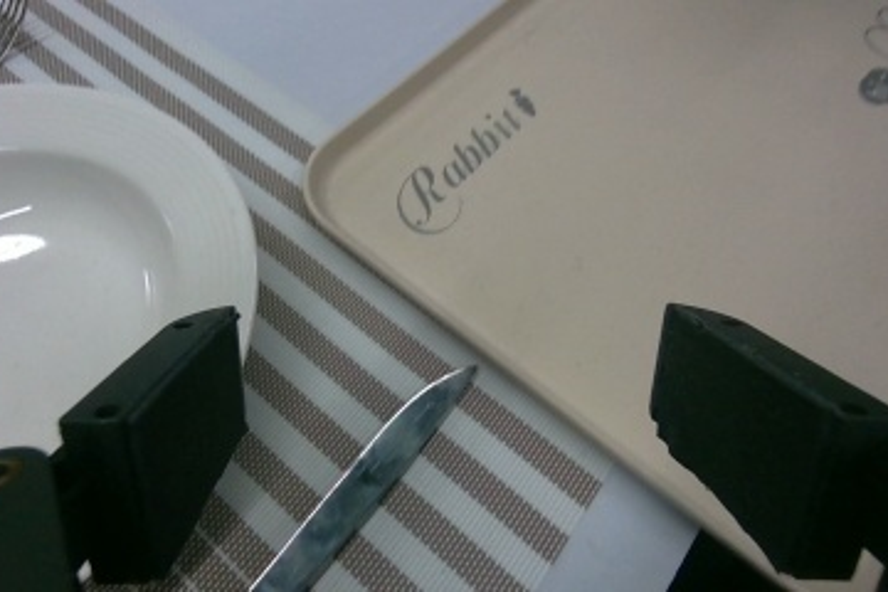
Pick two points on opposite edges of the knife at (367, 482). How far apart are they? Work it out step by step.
Real span ≈ 1.6 cm
Endpoints: (350, 468), (386, 498)
Span in pixels = √((386 - 350)² + (498 - 468)²) = 47 px
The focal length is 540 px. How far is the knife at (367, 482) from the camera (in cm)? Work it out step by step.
Depth = focal length × real span / span in pixels = 540 × 1.6 / 47 = 18.4 cm
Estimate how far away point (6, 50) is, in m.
0.286
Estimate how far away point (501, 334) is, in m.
0.213
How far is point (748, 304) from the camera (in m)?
0.223
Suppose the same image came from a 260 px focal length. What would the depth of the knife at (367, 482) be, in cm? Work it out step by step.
Depth = focal length × real span / span in pixels = 260 × 1.6 / 47 = 8.9 cm
